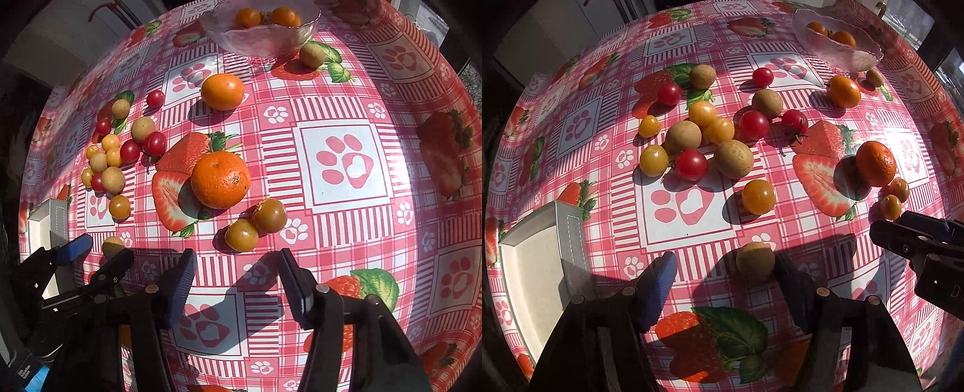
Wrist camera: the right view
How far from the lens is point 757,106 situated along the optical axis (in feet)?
0.423

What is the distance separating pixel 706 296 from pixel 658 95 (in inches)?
6.79

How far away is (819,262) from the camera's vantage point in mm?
120

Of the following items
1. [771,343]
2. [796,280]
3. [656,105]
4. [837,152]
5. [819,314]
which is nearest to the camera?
[819,314]

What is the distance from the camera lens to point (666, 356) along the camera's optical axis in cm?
11.2

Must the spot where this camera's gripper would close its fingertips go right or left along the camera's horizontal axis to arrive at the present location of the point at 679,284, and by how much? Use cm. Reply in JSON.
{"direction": "left", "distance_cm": 3.3}

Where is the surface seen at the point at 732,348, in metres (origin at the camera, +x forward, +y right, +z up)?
(0.111, 0.006, -0.109)

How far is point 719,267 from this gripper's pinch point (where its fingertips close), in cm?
1.0

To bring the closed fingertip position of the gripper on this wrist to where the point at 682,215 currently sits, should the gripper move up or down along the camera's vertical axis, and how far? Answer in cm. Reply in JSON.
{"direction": "up", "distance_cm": 2.8}

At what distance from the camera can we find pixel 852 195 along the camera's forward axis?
127mm

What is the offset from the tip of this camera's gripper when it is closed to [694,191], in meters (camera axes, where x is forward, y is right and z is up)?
(0.006, -0.022, 0.045)

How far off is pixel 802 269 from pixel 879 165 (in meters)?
0.099

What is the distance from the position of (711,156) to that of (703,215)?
0.046 meters

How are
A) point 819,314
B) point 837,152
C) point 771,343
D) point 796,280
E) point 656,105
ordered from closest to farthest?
1. point 819,314
2. point 796,280
3. point 771,343
4. point 837,152
5. point 656,105

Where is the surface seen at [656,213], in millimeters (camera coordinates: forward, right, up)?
(135, -52, -5)

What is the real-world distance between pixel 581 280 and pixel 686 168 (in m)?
0.124

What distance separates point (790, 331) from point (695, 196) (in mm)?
127

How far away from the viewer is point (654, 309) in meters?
0.071

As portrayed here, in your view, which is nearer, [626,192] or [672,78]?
[626,192]

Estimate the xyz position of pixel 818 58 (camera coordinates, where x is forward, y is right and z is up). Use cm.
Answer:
(16.0, 12.0, 19.0)

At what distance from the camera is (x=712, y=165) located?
0.139 metres

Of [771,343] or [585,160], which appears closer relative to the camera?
[771,343]

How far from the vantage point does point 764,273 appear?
0.346ft

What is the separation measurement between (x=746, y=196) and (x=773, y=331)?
0.102 meters

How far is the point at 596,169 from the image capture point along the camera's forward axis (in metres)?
0.146

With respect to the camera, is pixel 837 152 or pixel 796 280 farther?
pixel 837 152

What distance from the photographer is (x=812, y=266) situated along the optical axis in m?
0.120
